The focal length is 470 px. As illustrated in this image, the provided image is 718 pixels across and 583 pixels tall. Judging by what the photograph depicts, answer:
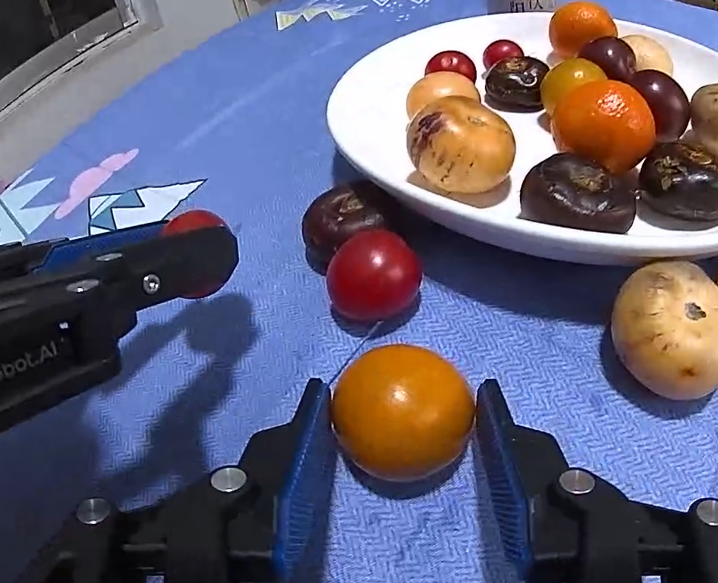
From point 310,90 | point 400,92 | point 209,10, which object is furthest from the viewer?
point 209,10

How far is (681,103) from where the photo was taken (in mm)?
171

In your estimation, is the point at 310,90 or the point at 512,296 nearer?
the point at 512,296

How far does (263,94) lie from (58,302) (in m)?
0.327

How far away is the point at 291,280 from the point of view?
196 mm

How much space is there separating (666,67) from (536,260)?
174mm

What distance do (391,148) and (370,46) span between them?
0.217m

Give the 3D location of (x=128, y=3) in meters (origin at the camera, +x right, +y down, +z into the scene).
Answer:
(-0.723, -0.853, 1.093)

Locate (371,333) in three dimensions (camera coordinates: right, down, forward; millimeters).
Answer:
(4, 15, 167)

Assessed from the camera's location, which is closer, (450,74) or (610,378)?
(610,378)

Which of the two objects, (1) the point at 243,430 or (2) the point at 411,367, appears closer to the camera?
(2) the point at 411,367

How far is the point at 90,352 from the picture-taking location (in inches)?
2.84

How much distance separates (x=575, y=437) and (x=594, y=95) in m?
0.133

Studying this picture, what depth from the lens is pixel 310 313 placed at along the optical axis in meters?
0.181

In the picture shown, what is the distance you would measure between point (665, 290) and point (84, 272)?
149 millimetres

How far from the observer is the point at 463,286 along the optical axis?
172 mm

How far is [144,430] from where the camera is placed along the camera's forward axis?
0.527 ft

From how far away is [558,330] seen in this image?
149 millimetres

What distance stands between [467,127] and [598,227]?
0.062 m

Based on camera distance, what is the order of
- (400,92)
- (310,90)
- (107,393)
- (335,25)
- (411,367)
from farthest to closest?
(335,25) > (310,90) > (400,92) > (107,393) > (411,367)

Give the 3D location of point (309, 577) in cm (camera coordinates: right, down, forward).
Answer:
(-1.6, 8.1, 11.4)

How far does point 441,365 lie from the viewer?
0.119 m

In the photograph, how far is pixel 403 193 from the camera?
0.519 feet
